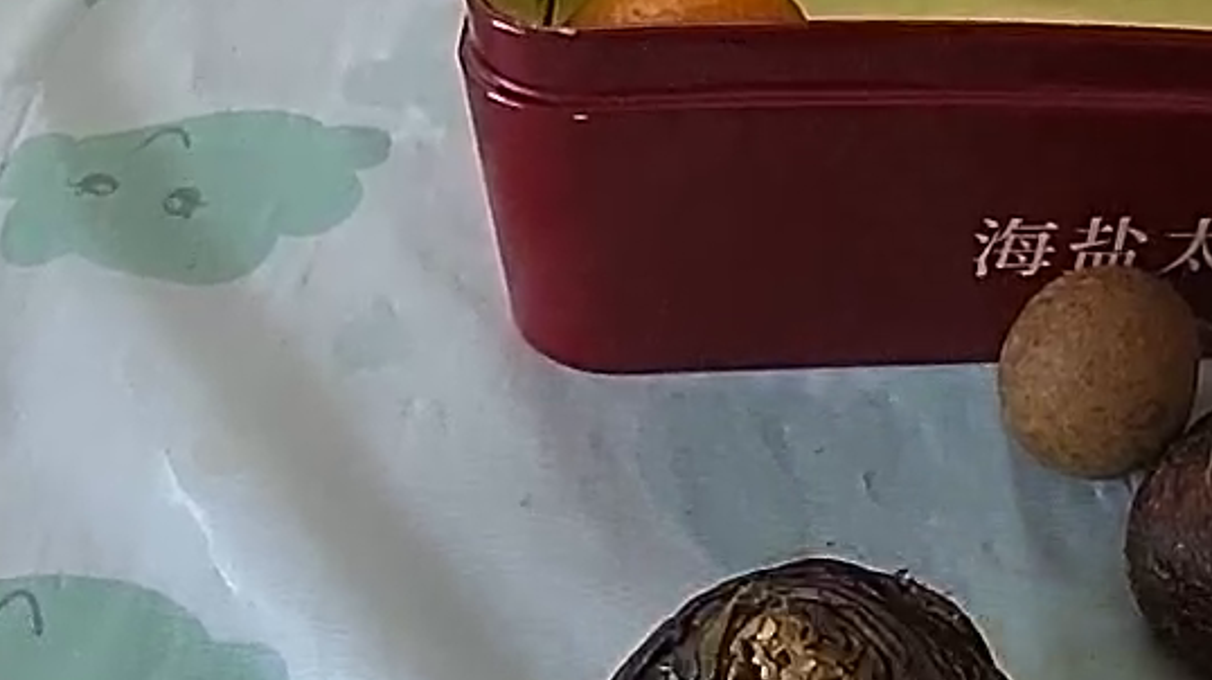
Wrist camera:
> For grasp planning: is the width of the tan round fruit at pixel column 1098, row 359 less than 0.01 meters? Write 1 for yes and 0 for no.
0
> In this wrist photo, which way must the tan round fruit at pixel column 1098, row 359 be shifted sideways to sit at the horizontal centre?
left
